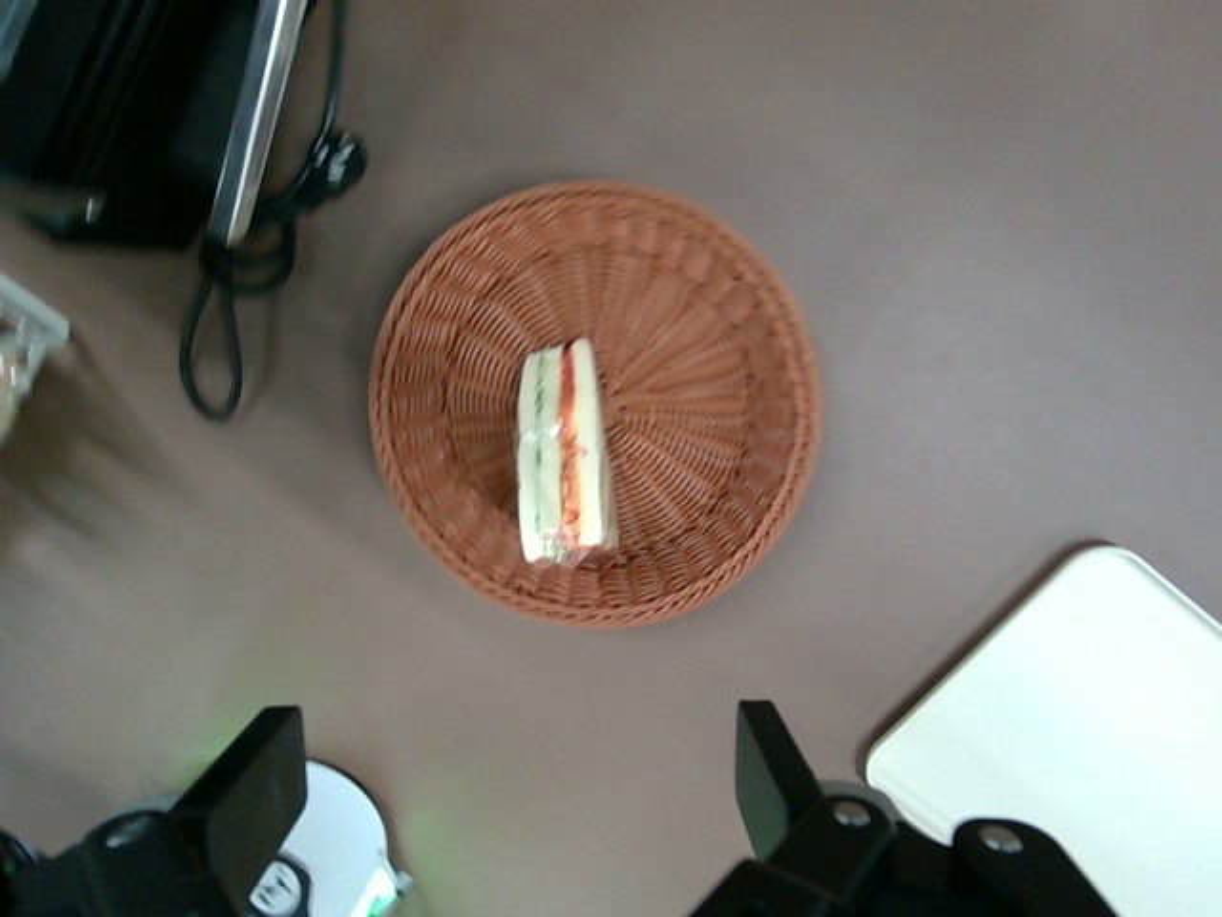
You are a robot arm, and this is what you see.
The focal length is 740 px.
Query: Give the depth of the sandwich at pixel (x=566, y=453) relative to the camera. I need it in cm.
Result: The camera is 45.7 cm from the sandwich at pixel (x=566, y=453).
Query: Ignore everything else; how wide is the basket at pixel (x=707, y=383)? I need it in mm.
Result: 298 mm
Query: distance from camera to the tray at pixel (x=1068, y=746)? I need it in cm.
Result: The camera is 56.9 cm from the tray at pixel (x=1068, y=746).
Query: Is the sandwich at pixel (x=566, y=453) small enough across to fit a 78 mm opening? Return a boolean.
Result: true
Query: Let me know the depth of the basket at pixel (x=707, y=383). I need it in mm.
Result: That's 513 mm.
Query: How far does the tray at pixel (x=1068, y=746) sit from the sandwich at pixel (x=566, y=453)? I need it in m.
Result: Close to 0.455 m.
